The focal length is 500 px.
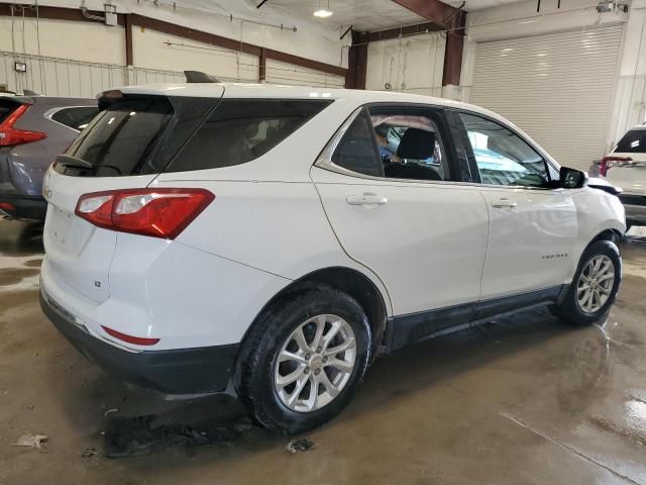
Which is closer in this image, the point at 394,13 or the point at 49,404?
the point at 49,404

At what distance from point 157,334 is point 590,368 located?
2.77 m

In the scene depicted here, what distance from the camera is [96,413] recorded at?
8.11 feet

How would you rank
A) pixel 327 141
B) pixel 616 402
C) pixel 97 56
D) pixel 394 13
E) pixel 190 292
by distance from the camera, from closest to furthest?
pixel 190 292 → pixel 327 141 → pixel 616 402 → pixel 97 56 → pixel 394 13

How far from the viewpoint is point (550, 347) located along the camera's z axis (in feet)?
11.7

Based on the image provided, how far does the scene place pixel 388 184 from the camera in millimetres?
2424

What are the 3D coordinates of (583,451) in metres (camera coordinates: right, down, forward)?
(1.22, 0.98, 2.34)

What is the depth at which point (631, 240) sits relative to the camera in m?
8.02

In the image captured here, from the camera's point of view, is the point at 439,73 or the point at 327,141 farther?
the point at 439,73

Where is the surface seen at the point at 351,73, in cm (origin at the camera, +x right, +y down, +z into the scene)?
(84, -492, 1456)

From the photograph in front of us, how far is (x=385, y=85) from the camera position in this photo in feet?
46.4

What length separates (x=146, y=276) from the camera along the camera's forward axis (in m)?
1.79

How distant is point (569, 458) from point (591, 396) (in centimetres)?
72

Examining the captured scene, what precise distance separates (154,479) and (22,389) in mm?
1140

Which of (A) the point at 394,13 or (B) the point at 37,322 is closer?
(B) the point at 37,322

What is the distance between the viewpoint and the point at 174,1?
34.1 ft

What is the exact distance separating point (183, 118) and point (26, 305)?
2.70m

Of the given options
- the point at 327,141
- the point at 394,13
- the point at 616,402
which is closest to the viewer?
the point at 327,141

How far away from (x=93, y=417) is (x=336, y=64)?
13.1m

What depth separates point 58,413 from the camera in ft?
8.06

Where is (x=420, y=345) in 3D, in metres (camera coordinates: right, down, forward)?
(0.68, 0.71, 3.48)

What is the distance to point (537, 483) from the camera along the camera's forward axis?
2.11 meters

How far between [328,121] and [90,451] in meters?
1.79
